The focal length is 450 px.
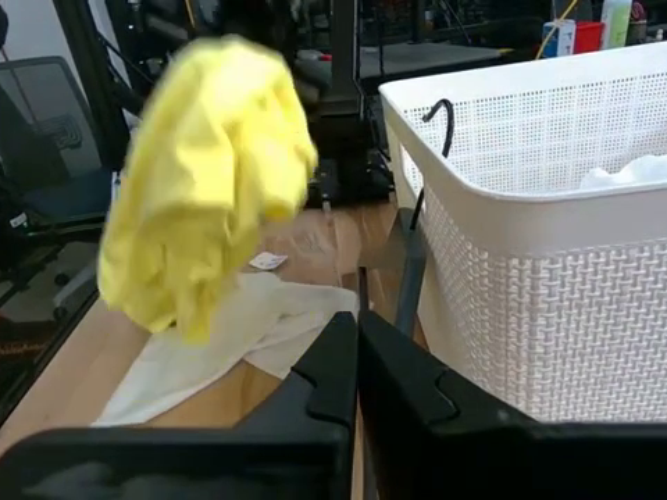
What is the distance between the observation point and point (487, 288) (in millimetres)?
188

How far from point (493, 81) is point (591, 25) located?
7.479ft

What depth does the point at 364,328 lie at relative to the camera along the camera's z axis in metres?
0.093

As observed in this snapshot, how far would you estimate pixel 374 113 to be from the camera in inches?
28.71

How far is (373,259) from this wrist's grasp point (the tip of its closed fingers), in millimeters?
473

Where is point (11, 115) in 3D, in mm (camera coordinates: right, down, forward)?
(-1476, -615, 1999)

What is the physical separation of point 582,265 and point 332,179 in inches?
24.11

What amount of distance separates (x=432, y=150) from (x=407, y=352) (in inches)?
6.01

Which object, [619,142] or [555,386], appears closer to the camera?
[555,386]

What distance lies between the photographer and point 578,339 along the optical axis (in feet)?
0.619

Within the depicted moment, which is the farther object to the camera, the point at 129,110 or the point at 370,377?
the point at 129,110

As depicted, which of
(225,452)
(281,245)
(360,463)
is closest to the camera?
(225,452)

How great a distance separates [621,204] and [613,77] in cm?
32.0

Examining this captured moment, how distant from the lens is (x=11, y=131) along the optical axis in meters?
2.010

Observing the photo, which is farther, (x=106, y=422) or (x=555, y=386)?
(x=106, y=422)

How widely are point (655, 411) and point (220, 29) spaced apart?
0.407 meters

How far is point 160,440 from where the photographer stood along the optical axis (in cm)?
3.4

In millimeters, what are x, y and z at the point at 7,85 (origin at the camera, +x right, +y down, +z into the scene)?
(-1472, -744, 1967)

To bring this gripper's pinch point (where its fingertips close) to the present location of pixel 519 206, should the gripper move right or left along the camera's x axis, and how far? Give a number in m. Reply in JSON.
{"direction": "right", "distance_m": 0.058}

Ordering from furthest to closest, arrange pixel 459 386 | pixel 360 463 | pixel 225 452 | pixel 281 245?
pixel 281 245 → pixel 360 463 → pixel 459 386 → pixel 225 452

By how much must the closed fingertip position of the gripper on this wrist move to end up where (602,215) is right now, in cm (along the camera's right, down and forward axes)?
(8.7, -3.0, 5.0)

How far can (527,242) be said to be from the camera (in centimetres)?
16.6

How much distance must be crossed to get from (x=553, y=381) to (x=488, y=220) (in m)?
0.085

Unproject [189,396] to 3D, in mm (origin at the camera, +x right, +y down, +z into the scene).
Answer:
(-130, 133, 403)

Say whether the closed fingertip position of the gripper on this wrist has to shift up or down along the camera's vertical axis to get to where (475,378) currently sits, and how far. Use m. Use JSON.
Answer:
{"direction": "down", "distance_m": 0.048}

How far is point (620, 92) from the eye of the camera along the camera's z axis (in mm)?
411

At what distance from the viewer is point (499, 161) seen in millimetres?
437
